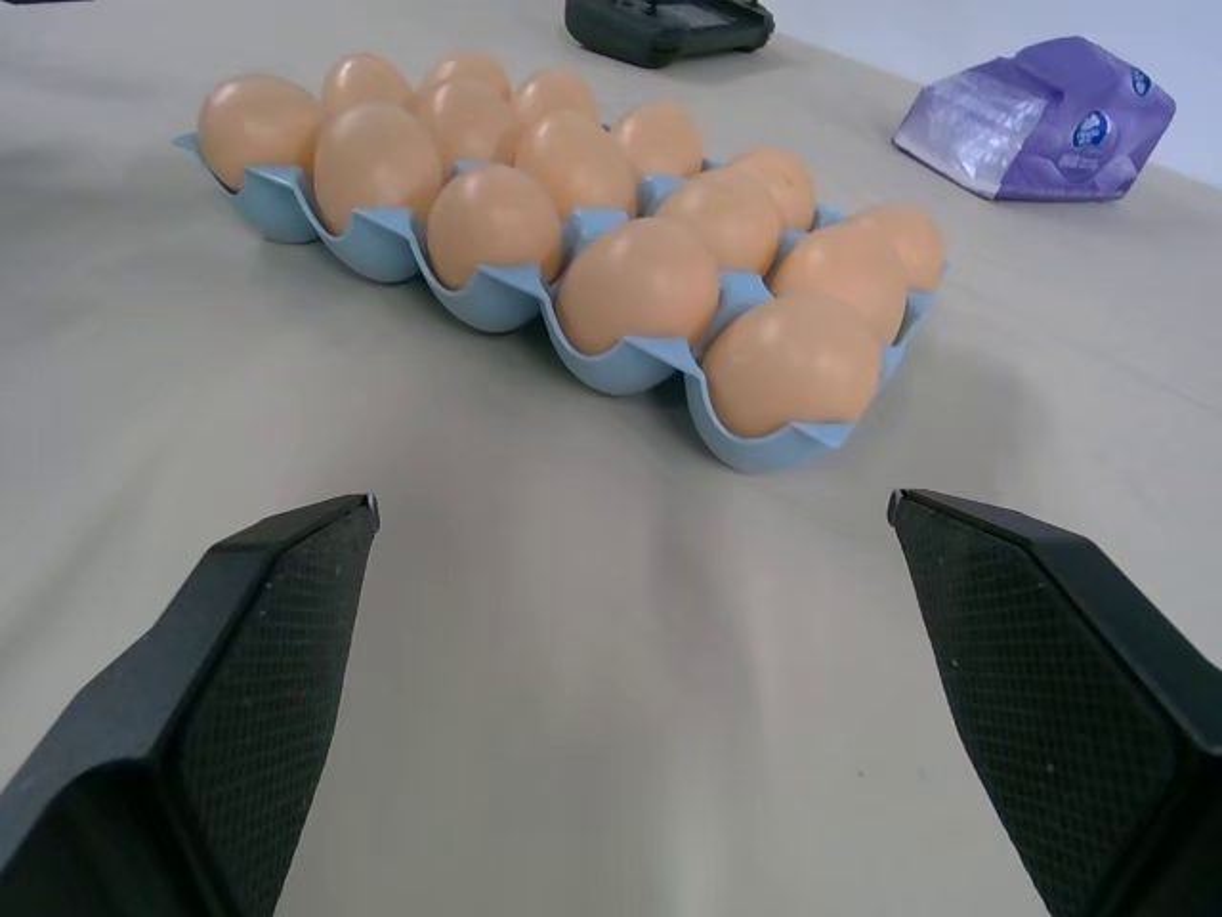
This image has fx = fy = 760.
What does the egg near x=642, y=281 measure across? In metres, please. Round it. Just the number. 0.05
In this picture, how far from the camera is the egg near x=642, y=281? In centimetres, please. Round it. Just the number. 21
